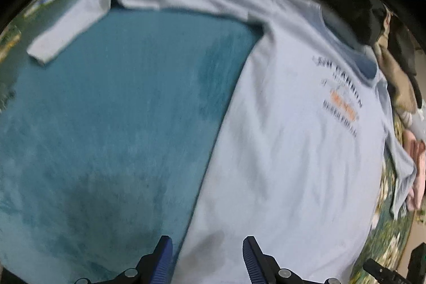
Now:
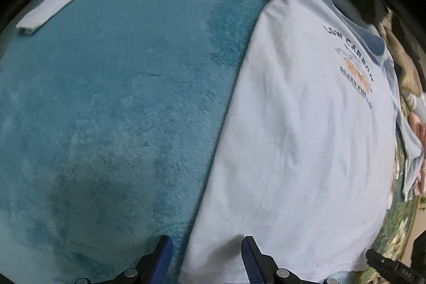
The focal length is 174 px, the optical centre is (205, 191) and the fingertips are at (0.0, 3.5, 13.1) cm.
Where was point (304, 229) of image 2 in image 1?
[276, 251]
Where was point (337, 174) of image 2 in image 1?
[309, 204]
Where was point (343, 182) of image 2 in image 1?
[316, 210]
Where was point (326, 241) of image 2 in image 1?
[296, 263]
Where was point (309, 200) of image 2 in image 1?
[280, 227]
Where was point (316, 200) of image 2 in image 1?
[287, 227]
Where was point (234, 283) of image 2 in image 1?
out of view
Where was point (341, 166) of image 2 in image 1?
[313, 196]
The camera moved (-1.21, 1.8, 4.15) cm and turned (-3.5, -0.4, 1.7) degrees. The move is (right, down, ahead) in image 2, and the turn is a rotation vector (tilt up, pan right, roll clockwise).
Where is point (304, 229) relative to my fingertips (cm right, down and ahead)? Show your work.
In image 1: (276, 251)
Lens distortion: too large to triangulate
Estimated depth ≈ 14.1 cm
Right of the camera ≈ 9.3 cm
Down from the camera ≈ 3.5 cm
From the fingertips = (right, down, depth) - fingertips = (9.3, 3.5, 14.1) - (0.0, 3.5, 13.1) = (9.3, 0.0, 1.0) cm
Would closing now pinch that exact spot? no
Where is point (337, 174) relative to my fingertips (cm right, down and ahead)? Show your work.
In image 1: (309, 204)
Lens distortion: too large to triangulate
Estimated depth ≈ 13.8 cm
Right of the camera ≈ 13.4 cm
Down from the camera ≈ -1.8 cm
From the fingertips = (right, down, depth) - fingertips = (13.4, -1.8, 13.8) - (0.0, 3.5, 13.1) = (13.4, -5.3, 0.7) cm
Would closing now pinch that exact spot? no
